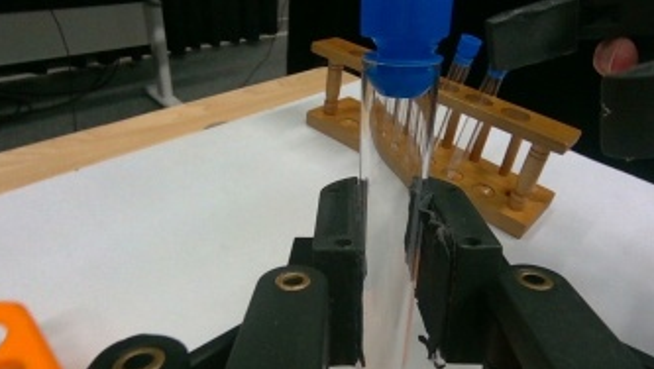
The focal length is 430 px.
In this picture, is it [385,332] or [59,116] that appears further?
[59,116]

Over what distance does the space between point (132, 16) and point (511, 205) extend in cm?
167.2

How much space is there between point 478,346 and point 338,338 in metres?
0.027

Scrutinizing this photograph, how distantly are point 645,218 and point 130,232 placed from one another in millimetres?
426

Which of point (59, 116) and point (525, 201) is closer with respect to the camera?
point (525, 201)

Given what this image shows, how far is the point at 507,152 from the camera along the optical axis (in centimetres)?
36.8

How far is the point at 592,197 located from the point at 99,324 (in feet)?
1.338

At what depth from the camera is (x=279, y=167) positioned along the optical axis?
0.381m

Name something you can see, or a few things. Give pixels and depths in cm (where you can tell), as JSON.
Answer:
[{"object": "clear test tube", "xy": [383, 289]}, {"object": "wooden rack", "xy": [482, 152]}, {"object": "blue cap", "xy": [407, 24], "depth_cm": 6.1}]

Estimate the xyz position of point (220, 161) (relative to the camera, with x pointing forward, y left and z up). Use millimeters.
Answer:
(380, 92, 19)

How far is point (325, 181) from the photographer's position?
371mm

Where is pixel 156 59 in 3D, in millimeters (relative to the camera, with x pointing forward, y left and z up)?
(1714, 664, 486)

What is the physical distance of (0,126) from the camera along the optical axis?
1.579 meters

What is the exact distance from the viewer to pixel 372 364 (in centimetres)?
9.7

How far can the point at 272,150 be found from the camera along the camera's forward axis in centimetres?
40.5

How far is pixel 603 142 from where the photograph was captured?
4.43 inches

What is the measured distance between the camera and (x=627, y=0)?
167 millimetres

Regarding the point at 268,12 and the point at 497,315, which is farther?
the point at 268,12
